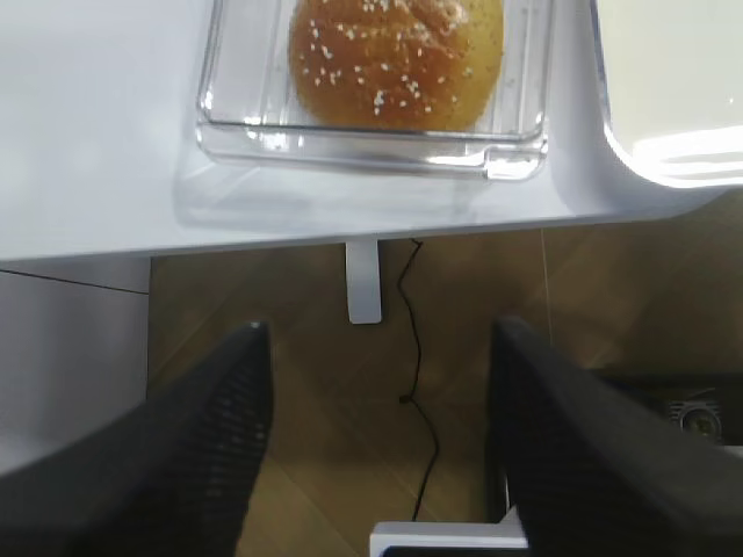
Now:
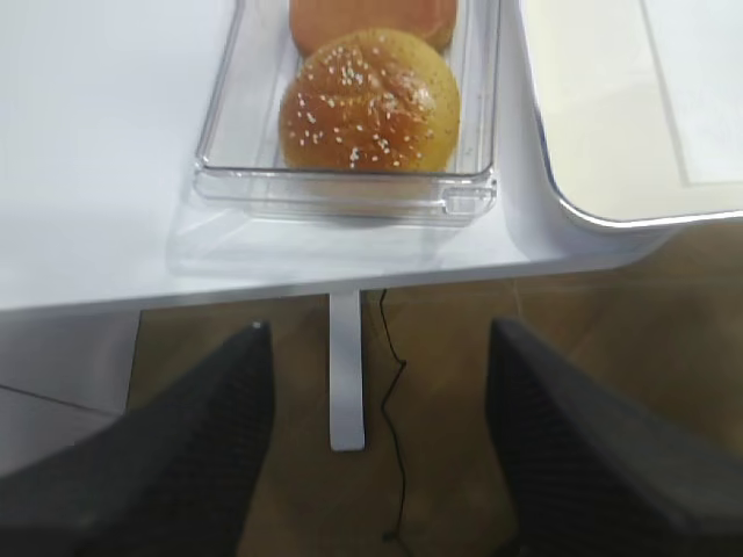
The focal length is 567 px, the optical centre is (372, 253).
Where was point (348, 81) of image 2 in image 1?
[371, 7]
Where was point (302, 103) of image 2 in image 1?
[315, 33]
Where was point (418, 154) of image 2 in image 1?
[453, 98]
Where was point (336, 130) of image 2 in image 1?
[356, 69]
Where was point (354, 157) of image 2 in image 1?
[379, 101]
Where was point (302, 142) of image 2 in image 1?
[317, 81]
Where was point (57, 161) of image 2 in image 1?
[42, 89]
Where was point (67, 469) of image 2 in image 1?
on the gripper
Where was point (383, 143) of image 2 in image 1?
[413, 86]
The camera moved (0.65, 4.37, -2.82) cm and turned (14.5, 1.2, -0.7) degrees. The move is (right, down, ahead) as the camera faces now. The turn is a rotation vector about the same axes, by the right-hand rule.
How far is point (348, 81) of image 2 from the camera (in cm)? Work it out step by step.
In image 1: (371, 7)
Lens distortion: small
Corrected for the turn = (371, 7) rotated by (-14.5, -1.2, 0.7) degrees = (362, 164)
Parallax in y = 164 - 81 = 83 px
Pixels from centre = 164 - 253 = -89 px
Depth = (focal length * move down - pixels from centre * move ahead) / parallax = (567 * 4.37 - (-89) * (-2.82)) / 83 = (2477.79 - 250.98) / 83 = 2226.81 / 83 = 26.8 cm
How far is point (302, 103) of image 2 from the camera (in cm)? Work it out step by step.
In image 1: (315, 33)
Lens distortion: small
Corrected for the turn = (315, 33) rotated by (-14.5, -1.2, 0.7) degrees = (308, 185)
Parallax in y = 185 - 103 = 82 px
Pixels from centre = 185 - 253 = -68 px
Depth = (focal length * move down - pixels from centre * move ahead) / parallax = (567 * 4.37 - (-68) * (-2.82)) / 82 = (2477.79 - 191.76) / 82 = 2286.03 / 82 = 27.9 cm
